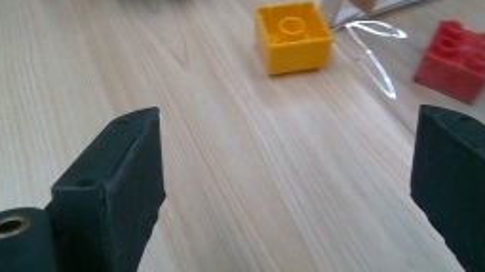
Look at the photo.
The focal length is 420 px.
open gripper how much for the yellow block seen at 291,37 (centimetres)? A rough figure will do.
4 centimetres
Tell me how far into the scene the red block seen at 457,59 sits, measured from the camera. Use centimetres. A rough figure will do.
20 centimetres
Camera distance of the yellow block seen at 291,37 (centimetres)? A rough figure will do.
20 centimetres
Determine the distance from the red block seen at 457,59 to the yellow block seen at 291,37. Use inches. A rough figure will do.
3 inches
